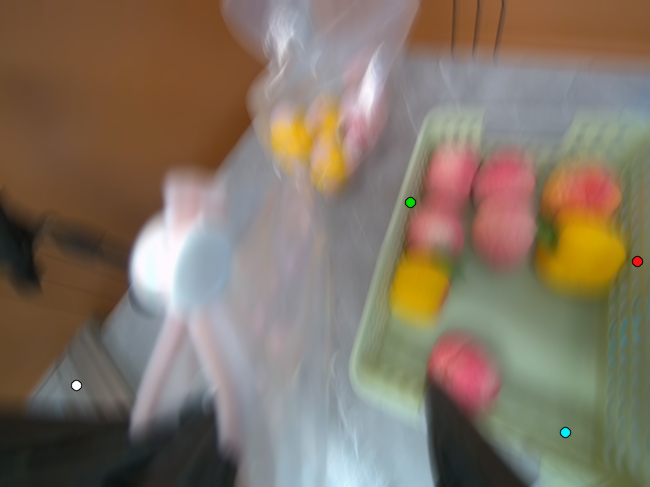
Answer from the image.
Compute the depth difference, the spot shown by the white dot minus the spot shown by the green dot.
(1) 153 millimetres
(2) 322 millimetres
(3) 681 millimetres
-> (1)
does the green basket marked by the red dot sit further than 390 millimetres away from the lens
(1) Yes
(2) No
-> (2)
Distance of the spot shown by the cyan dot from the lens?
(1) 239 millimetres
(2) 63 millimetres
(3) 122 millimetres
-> (1)
